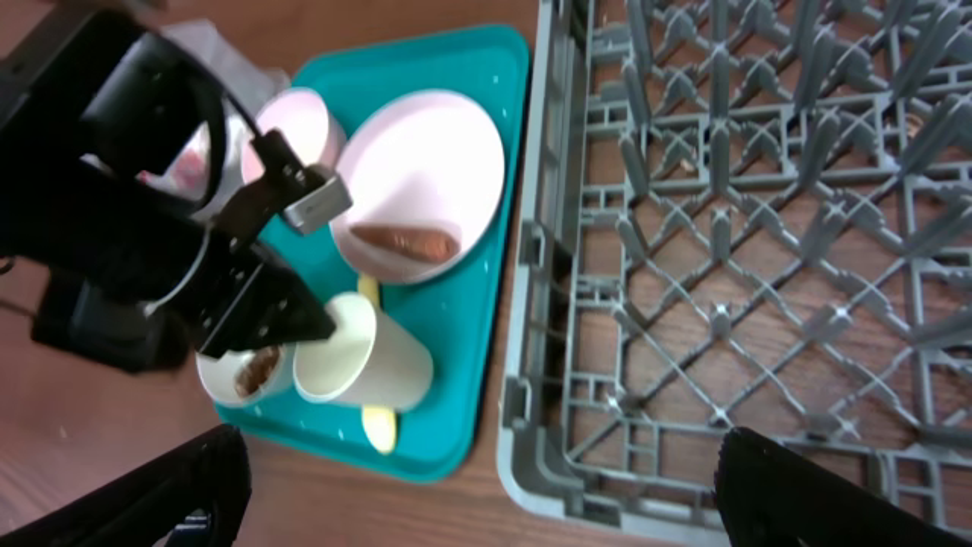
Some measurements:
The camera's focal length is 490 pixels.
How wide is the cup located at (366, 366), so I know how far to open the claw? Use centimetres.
8.3

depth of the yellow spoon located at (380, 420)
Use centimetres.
41.6

